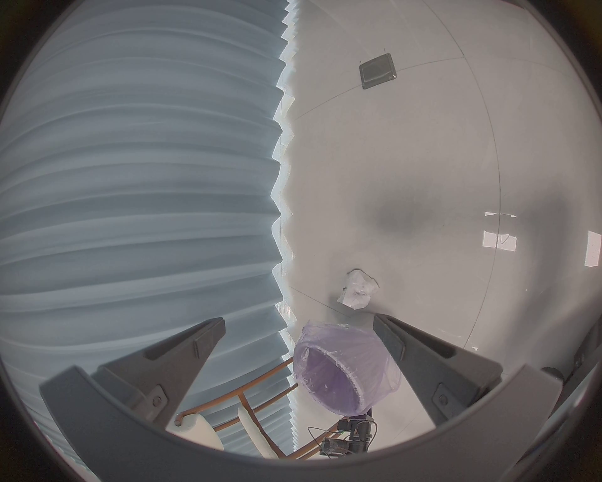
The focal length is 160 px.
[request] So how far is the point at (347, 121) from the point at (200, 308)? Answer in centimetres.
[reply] ~86.8 cm
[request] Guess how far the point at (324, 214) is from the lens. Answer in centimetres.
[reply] 57.4 cm from the camera.
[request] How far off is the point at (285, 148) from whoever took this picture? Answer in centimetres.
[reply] It's about 69.5 cm away.
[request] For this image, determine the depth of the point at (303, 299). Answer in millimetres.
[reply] Looks like 728 mm.
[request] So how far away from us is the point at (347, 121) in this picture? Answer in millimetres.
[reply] Its depth is about 441 mm.
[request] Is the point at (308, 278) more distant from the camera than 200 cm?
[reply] no
